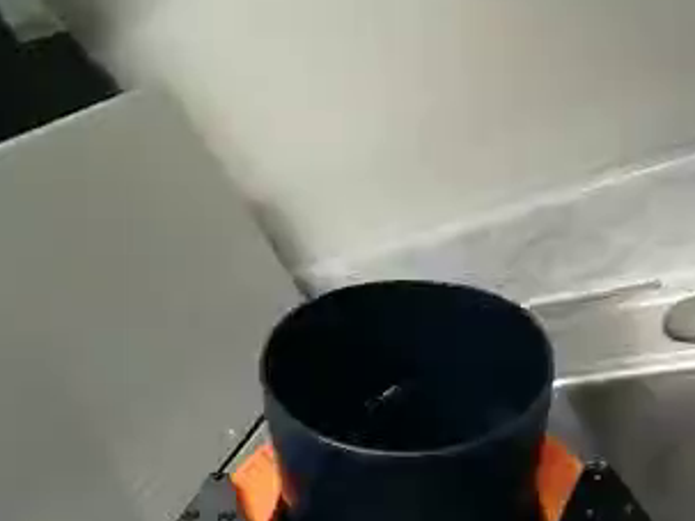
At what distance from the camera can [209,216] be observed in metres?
0.542

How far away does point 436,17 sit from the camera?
0.472 metres

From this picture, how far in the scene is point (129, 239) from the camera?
473 millimetres

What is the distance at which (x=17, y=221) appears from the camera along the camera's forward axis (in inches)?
16.18

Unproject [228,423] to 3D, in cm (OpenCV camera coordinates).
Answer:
(-10.9, 15.0, 49.8)

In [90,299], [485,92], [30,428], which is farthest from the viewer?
[485,92]

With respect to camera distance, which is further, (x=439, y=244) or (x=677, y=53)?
(x=439, y=244)

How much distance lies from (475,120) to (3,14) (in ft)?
1.307

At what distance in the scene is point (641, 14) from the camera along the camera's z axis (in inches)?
15.82

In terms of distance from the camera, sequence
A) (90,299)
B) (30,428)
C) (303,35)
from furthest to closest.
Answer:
(303,35), (90,299), (30,428)

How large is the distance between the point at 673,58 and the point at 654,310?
18.4 cm

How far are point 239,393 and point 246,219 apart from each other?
174mm

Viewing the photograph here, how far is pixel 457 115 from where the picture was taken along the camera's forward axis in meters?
0.499

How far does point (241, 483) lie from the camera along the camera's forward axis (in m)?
0.150

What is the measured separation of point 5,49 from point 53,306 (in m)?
0.212

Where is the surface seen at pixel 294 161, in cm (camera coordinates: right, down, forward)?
(-5.4, -9.9, 60.6)

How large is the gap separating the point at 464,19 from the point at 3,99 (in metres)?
0.360

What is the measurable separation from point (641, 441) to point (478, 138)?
0.289 meters

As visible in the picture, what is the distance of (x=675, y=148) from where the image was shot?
0.421m

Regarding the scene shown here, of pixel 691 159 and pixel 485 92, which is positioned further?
pixel 485 92

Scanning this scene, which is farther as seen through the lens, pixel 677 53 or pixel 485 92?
pixel 485 92

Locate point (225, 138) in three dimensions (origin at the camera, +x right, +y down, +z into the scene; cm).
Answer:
(-12.9, -12.6, 63.3)

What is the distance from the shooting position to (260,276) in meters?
0.570
